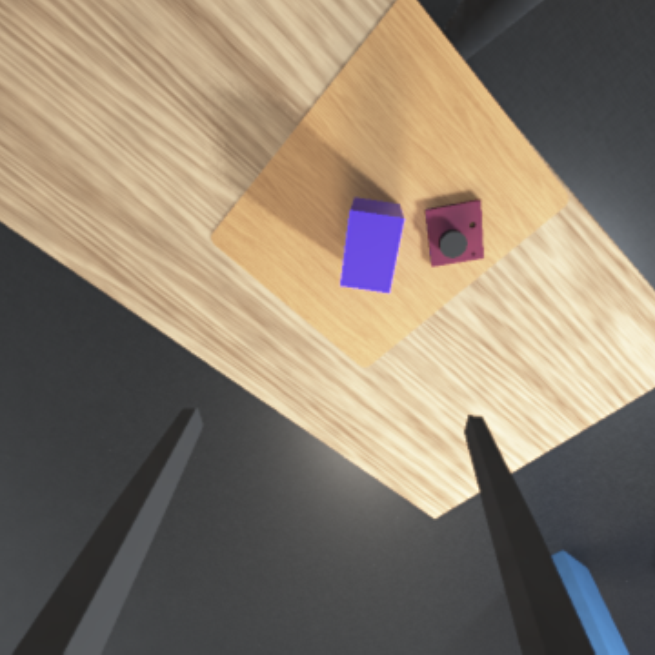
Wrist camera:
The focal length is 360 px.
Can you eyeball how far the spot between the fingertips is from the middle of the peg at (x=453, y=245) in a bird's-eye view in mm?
roughly 125 mm
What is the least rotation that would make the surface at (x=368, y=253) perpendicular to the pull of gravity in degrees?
roughly 0 degrees
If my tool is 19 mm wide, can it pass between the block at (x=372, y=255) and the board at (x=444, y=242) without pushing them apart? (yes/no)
yes
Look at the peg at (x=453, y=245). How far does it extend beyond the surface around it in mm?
roughly 14 mm
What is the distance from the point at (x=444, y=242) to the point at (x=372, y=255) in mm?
roughly 114 mm
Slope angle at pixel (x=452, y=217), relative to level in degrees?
roughly 1 degree
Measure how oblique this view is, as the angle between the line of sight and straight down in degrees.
roughly 30 degrees
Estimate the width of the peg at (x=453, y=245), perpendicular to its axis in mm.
roughly 36 mm
